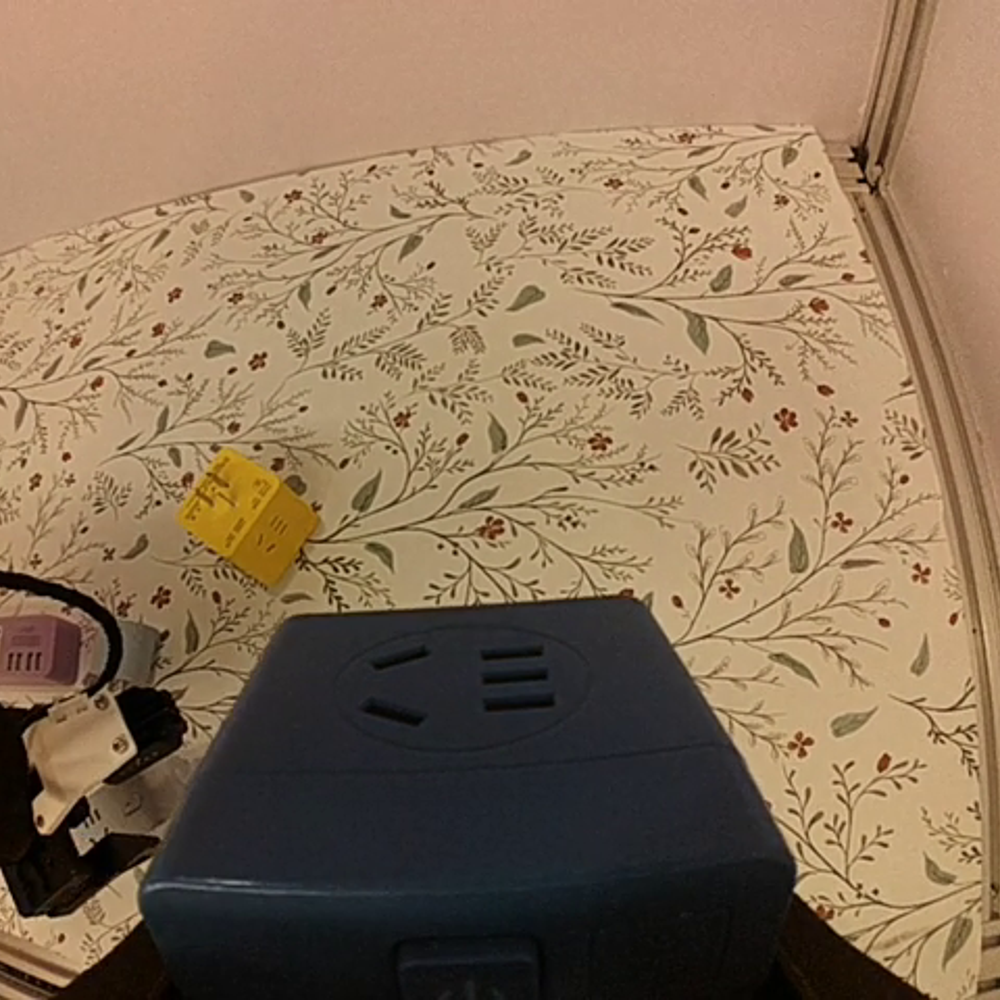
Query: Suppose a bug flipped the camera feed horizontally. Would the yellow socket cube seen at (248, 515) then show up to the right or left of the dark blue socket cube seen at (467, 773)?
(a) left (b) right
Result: b
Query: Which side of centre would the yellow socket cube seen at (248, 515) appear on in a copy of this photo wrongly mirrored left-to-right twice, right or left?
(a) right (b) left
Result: b
